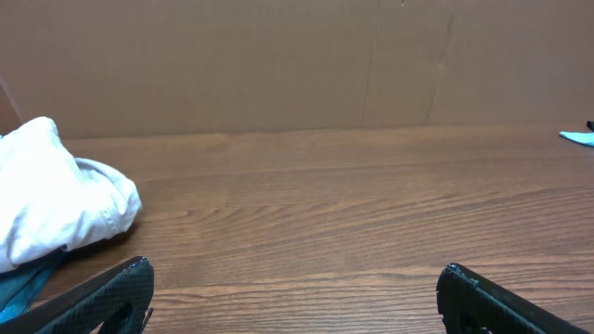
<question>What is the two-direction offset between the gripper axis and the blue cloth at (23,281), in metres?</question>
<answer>left: 0.247 m, down: 0.139 m</answer>
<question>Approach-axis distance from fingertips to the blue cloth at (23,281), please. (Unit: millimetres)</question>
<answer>around 125 mm</answer>
